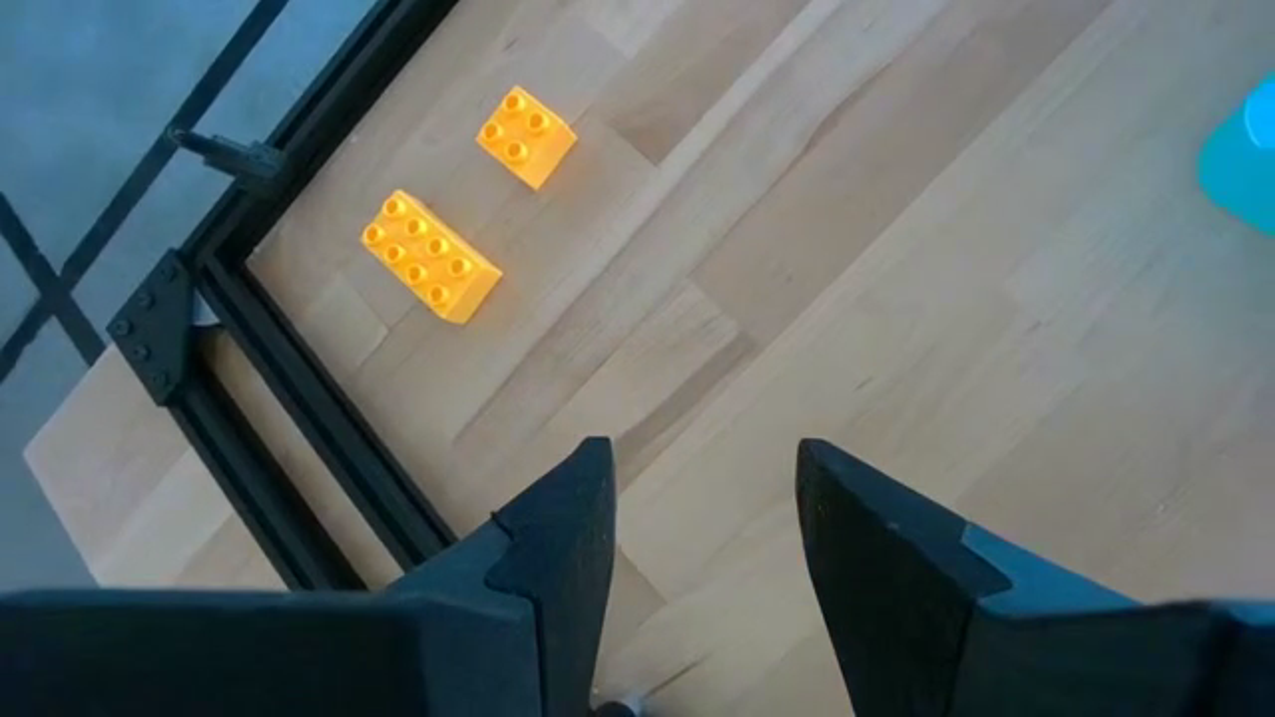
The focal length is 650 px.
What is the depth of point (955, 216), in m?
0.260
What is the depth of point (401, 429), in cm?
32.1
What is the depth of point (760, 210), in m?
0.282
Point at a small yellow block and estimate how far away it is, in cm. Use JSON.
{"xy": [413, 241], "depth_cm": 30.4}
